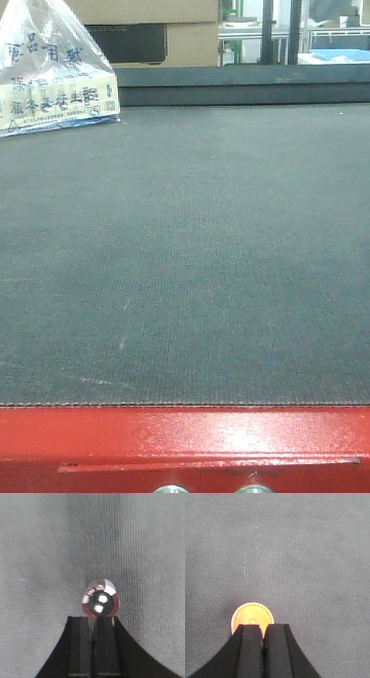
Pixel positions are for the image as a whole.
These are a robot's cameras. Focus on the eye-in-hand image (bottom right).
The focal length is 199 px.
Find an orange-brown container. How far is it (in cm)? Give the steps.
Position in the image: (253, 615)
Edge pixels: (232, 617), (273, 621)
Span in the image = sqrt((273 - 232)**2 + (621 - 617)**2) = 41 px
True span ~ 4.6 cm
Distance = focal length * true span / span in the image = 199 * 4.6 / 41 = 22.3 cm
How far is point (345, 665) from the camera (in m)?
0.28
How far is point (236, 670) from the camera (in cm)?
7.4
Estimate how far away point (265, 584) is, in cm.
31.0
